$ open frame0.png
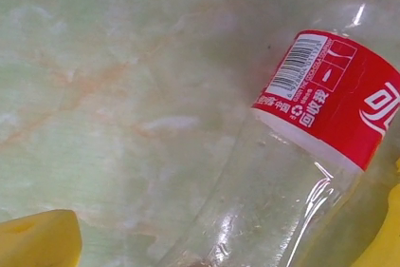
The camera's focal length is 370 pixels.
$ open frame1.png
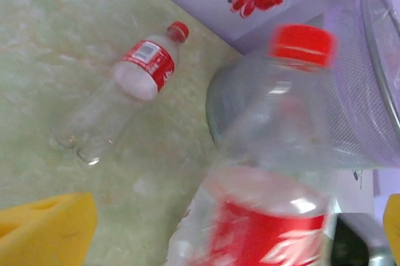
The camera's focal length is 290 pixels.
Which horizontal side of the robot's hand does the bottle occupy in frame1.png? left
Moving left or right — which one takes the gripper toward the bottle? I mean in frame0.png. right
